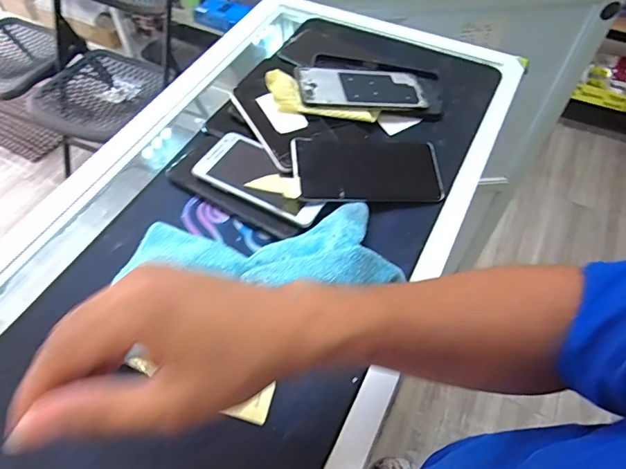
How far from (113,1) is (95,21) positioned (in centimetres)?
49.0

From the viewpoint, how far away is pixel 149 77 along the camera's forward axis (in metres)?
1.751

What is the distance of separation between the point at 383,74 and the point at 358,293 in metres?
0.379

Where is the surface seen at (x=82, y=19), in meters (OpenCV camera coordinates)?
(-1.039, -0.968, 2.001)

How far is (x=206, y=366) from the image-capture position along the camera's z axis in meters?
0.215

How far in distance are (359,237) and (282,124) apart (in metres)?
0.172

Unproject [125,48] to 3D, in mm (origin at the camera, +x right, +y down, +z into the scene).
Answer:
(-807, -801, 1915)

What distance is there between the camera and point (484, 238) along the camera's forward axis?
5.527 feet

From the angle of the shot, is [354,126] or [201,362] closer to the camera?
[201,362]

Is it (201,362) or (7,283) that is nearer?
(201,362)

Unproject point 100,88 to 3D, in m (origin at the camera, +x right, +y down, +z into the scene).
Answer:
(-0.806, -0.553, 1.687)

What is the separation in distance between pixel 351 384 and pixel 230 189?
0.746 feet

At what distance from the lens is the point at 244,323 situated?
22.7 centimetres

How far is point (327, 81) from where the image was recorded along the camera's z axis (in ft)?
1.744

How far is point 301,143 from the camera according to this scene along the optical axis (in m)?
0.464

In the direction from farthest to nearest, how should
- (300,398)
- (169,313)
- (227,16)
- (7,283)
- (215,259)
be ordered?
(227,16)
(7,283)
(215,259)
(300,398)
(169,313)

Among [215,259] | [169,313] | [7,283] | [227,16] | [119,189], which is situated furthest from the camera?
[227,16]

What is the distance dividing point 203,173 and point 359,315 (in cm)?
28.2

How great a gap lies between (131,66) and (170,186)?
4.906ft

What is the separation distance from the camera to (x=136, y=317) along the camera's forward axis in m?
0.202

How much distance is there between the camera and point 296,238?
42.0cm

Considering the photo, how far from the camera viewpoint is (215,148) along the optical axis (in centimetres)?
49.2

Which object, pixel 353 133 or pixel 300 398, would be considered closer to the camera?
pixel 300 398
